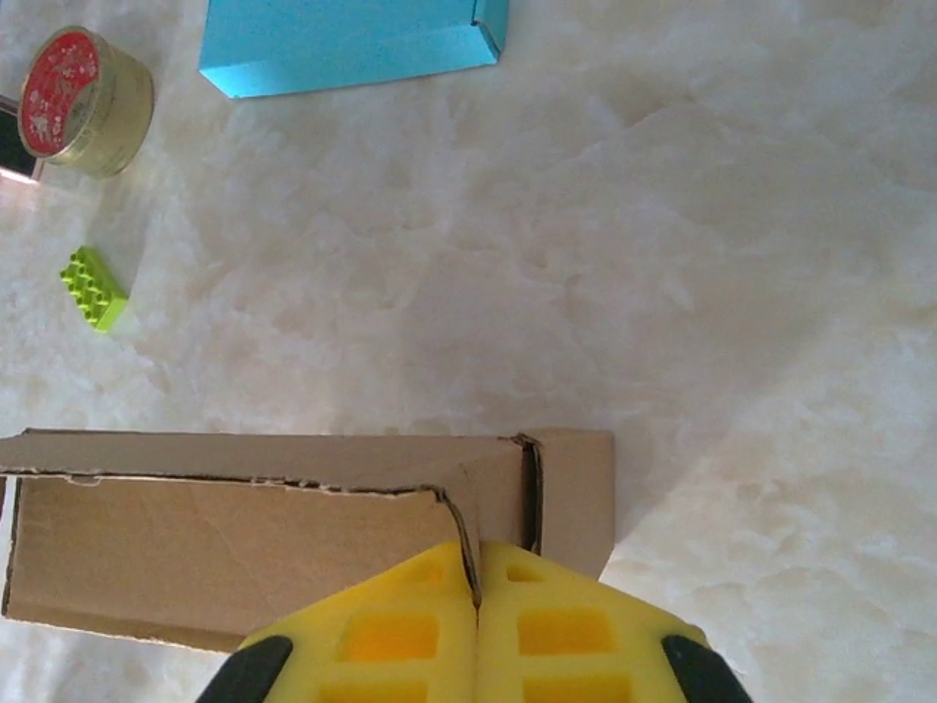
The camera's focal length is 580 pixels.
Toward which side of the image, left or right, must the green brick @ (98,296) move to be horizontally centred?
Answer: right
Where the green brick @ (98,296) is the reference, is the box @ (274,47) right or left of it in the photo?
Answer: right
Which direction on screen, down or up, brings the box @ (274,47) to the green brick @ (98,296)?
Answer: down
